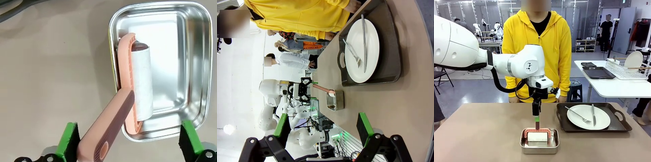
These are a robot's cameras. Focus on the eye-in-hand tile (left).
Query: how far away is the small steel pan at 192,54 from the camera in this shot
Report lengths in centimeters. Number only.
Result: 24.8
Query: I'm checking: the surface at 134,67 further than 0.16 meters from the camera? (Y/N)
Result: Y
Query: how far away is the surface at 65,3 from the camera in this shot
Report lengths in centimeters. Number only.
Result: 23.5
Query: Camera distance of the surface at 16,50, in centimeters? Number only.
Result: 25.7
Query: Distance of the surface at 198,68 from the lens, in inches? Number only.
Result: 9.4
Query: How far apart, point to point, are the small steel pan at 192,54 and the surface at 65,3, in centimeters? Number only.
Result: 19.8
